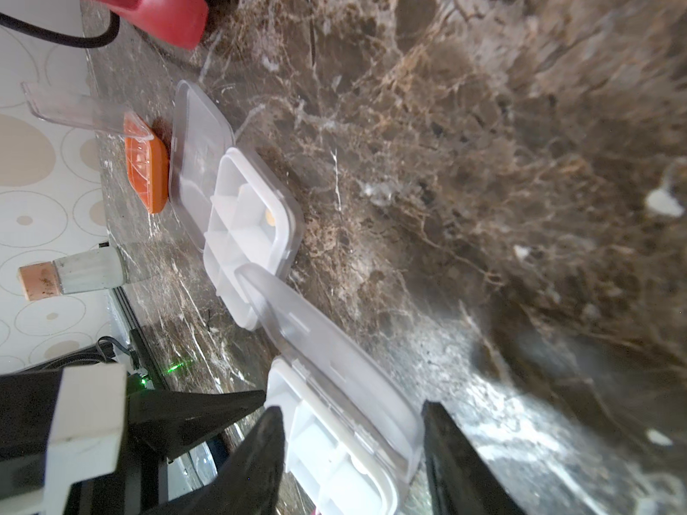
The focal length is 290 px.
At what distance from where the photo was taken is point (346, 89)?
0.118 meters

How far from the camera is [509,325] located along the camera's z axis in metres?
0.092

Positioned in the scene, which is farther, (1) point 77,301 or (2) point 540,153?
(1) point 77,301

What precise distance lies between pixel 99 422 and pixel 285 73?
0.156 meters

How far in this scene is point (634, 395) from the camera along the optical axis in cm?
7.4

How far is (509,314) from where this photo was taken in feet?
0.300

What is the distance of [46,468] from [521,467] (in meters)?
0.164

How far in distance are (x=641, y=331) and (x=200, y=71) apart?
25.1 cm

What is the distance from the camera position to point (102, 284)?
48.0cm

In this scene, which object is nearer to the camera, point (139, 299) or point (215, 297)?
point (215, 297)

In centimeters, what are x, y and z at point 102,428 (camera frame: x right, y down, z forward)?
(-8.8, 5.8, 10.9)

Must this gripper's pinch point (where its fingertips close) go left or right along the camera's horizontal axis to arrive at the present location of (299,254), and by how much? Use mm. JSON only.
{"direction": "left", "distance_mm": 28}

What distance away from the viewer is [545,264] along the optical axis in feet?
0.269

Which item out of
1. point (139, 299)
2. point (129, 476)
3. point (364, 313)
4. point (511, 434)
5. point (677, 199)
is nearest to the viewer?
point (677, 199)

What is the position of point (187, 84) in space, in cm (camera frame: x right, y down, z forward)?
(-10.0, -10.4, 18.8)

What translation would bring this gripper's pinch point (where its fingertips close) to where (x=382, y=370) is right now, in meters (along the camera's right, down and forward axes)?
(0.014, -0.004, 0.031)

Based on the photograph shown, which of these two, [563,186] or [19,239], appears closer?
[563,186]

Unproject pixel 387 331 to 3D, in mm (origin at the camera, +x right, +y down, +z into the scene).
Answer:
(20, 31, 128)

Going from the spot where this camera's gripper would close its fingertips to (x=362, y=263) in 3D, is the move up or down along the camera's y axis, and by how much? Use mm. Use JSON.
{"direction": "up", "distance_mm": 48}

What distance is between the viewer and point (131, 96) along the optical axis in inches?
11.79

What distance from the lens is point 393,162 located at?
0.359 ft

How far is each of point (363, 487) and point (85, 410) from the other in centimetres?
12.0

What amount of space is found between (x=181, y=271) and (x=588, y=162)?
0.324 m

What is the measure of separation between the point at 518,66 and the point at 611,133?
0.029 meters

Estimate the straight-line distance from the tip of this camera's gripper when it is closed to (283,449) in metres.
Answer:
0.026

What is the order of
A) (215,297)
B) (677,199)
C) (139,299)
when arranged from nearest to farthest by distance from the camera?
(677,199) < (215,297) < (139,299)

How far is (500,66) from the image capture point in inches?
3.16
